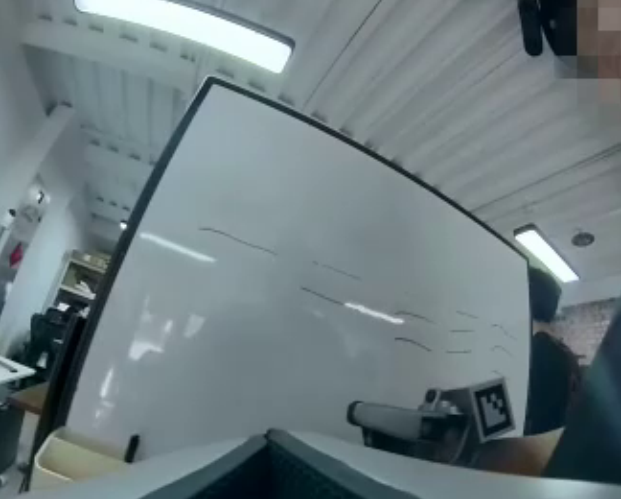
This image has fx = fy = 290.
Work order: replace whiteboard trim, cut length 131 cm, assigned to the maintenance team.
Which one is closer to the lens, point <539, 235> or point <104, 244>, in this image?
Point <539, 235>.
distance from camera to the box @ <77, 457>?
0.24 m.
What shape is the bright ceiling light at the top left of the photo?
A long, narrow rectangle
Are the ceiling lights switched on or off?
Switched on
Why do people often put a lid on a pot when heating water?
A lid keeps heat in, so the water boils sooner.
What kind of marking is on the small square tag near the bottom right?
It has a blocky black-and-white pattern, like a printed code marker.
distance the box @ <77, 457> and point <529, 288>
1.25 m.
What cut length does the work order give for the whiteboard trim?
The work order gives a cut length of 131 cm.
